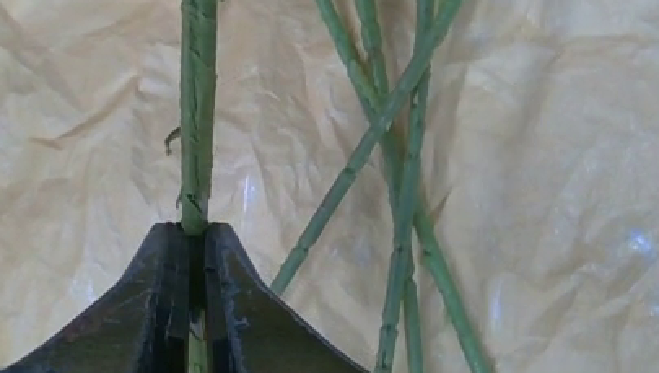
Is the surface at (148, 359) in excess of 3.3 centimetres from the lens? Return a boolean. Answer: true
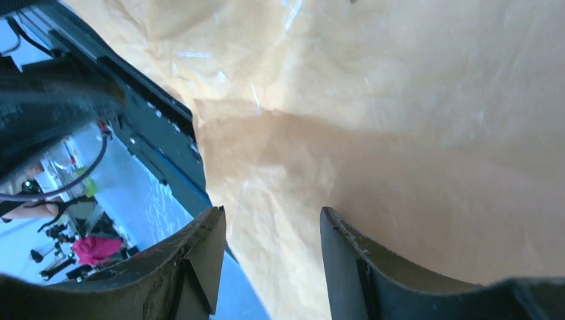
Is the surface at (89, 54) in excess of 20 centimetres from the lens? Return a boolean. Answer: true
